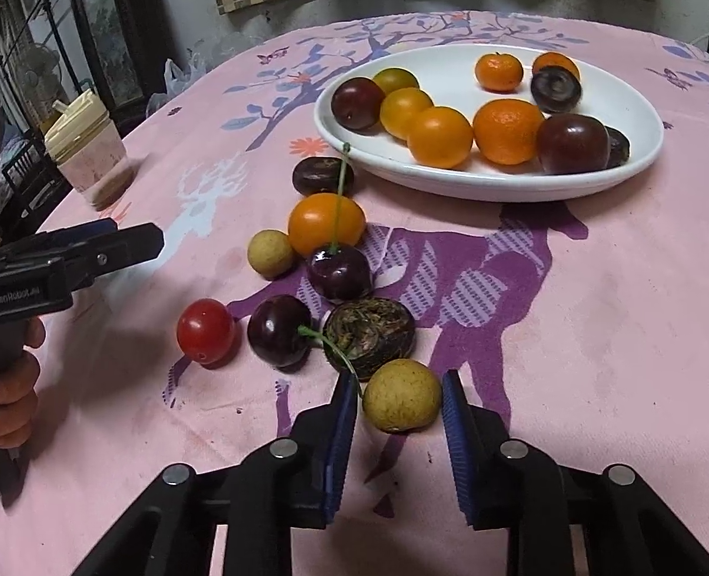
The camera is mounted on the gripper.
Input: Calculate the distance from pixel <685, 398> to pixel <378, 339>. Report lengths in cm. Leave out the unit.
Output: 12.9
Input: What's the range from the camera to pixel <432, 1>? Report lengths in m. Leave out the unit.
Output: 0.827
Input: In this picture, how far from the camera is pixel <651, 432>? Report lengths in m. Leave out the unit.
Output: 0.092
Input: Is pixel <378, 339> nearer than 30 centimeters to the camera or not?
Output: yes
